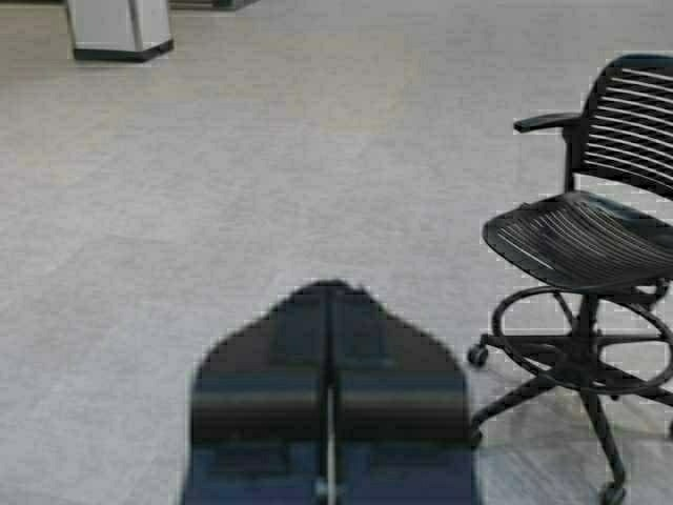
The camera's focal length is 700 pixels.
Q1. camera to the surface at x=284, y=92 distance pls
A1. Close to 4.7 metres.

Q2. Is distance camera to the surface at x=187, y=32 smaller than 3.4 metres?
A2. No

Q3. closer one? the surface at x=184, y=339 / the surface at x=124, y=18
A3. That would be the surface at x=184, y=339.

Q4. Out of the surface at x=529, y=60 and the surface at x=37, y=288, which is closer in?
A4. The surface at x=37, y=288 is closest.

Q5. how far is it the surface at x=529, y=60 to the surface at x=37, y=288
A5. approx 4.3 metres

